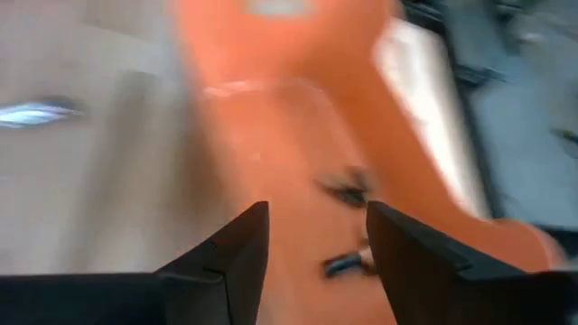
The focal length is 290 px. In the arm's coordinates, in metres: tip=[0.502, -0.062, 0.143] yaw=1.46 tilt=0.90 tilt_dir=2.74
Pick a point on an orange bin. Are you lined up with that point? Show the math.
Orange bin: at (302, 116)
Spot straight below the gripper: (246, 267)
Error right in the picture ≈ 0.045 m
Error up in the picture ≈ 0.149 m
Picture right, in the arm's axes = (cos(yaw), sin(yaw)) = (cos(1.46), sin(1.46)) = (0.111, 0.994)
Picture up, in the arm's axes = (-sin(yaw), cos(yaw)) = (-0.994, 0.111)
Move = error right × picture right + error up × picture up = 0.045 × (0.111, 0.994) + 0.149 × (-0.994, 0.111) = (-0.143, 0.061) m
Target = tip + move = (0.502, -0.062) + (-0.143, 0.061) = (0.359, -0.001) m
Distance to move = √((-0.143)² + 0.061²) = 0.155 m
Lined up (within 0.02 m)? 0.155 ≥ 0.02, so no
